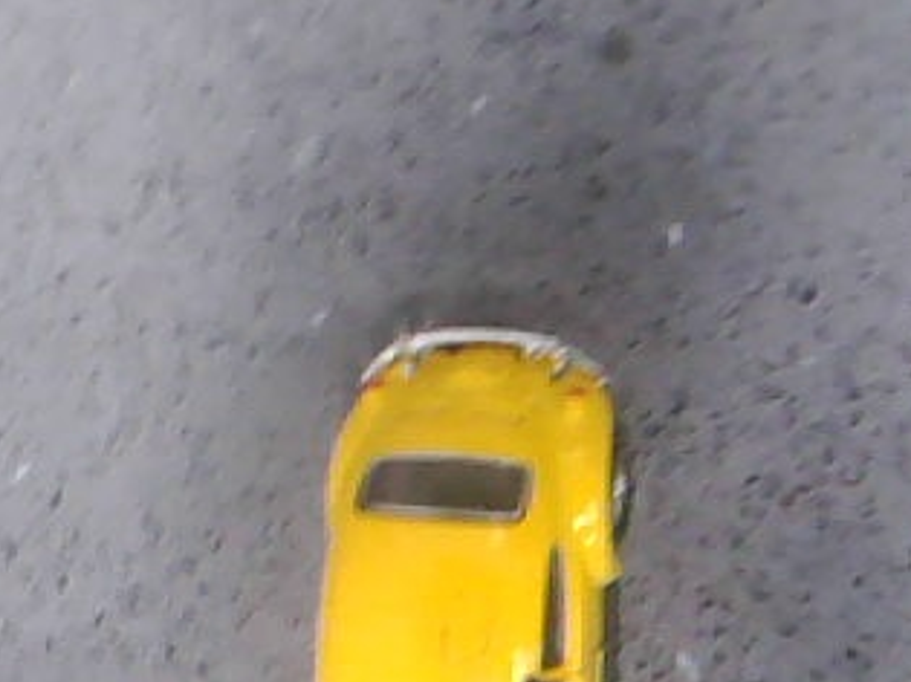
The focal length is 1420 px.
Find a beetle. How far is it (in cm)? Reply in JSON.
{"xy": [449, 671], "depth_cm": 20.3}
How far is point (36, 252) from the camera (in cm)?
26.2
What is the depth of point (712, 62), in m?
0.220
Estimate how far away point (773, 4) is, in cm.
21.6
